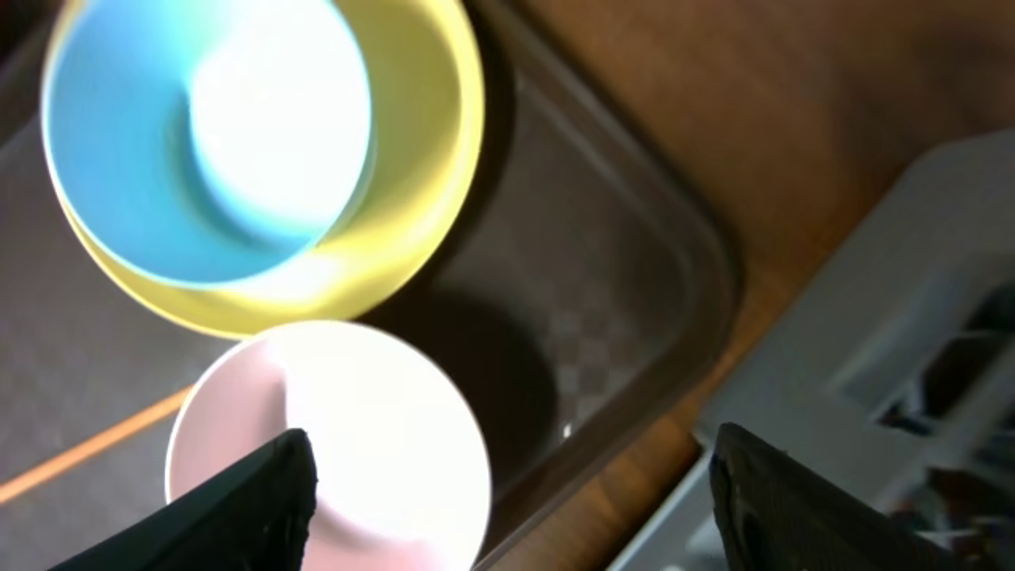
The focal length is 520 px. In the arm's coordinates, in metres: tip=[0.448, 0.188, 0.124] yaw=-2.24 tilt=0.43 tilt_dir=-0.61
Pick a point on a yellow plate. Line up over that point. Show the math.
Yellow plate: pixel (428, 175)
Going straight down, the gripper lands at: (513, 363)
Gap right in the image ≈ -0.035 m
Gap up in the image ≈ 0.080 m
Image right, in the arm's axes = (cos(yaw), sin(yaw)) = (cos(-2.24), sin(-2.24)) = (-0.620, -0.784)
Image up, in the arm's axes = (-sin(yaw), cos(yaw)) = (0.784, -0.620)
Move = gap right · image right + gap up · image up = -0.035 · (-0.620, -0.784) + 0.080 · (0.784, -0.620) = (0.084, -0.022) m
New position = tip + move = (0.448, 0.188) + (0.084, -0.022) = (0.532, 0.166) m
Distance to move = √(0.084² + (-0.022)²) = 0.087 m
Lined up already (within 0.02 m)? 0.087 ≥ 0.02, so no
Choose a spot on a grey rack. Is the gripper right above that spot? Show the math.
Grey rack: pixel (936, 318)
Going straight down, the gripper lands at: (513, 363)
Gap right in the image ≈ 0.128 m
Gap up in the image ≈ 0.025 m
Image right, in the arm's axes = (cos(yaw), sin(yaw)) = (cos(-2.24), sin(-2.24)) = (-0.620, -0.784)
Image up, in the arm's axes = (-sin(yaw), cos(yaw)) = (0.784, -0.620)
Move = gap right · image right + gap up · image up = 0.128 · (-0.620, -0.784) + 0.025 · (0.784, -0.620) = (-0.060, -0.116) m
New position = tip + move = (0.448, 0.188) + (-0.060, -0.116) = (0.388, 0.072) m
Distance to move = √((-0.060)² + (-0.116)²) = 0.131 m
Lined up (within 0.02 m)? 0.131 ≥ 0.02, so no
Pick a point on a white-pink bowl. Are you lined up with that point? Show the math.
White-pink bowl: pixel (365, 429)
Going straight down, the gripper lands at: (513, 363)
Gap right in the image ≈ -0.065 m
Gap up in the image ≈ -0.030 m
Image right, in the arm's axes = (cos(yaw), sin(yaw)) = (cos(-2.24), sin(-2.24)) = (-0.620, -0.784)
Image up, in the arm's axes = (-sin(yaw), cos(yaw)) = (0.784, -0.620)
Move = gap right · image right + gap up · image up = -0.065 · (-0.620, -0.784) + (-0.030) · (0.784, -0.620) = (0.017, 0.070) m
New position = tip + move = (0.448, 0.188) + (0.017, 0.070) = (0.465, 0.258) m
Distance to move = √(0.017² + 0.070²) = 0.072 m
Lined up (within 0.02 m)? 0.072 ≥ 0.02, so no
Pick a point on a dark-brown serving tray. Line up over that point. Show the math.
Dark-brown serving tray: pixel (617, 302)
Going straight down, the gripper lands at: (513, 363)
Gap right in the image ≈ 0.046 m
Gap up in the image ≈ 0.027 m
Image right, in the arm's axes = (cos(yaw), sin(yaw)) = (cos(-2.24), sin(-2.24)) = (-0.620, -0.784)
Image up, in the arm's axes = (-sin(yaw), cos(yaw)) = (0.784, -0.620)
Move = gap right · image right + gap up · image up = 0.046 · (-0.620, -0.784) + 0.027 · (0.784, -0.620) = (-0.007, -0.053) m
New position = tip + move = (0.448, 0.188) + (-0.007, -0.053) = (0.441, 0.135) m
Distance to move = √((-0.007)² + (-0.053)²) = 0.053 m
Lined up already (within 0.02 m)? 0.053 ≥ 0.02, so no
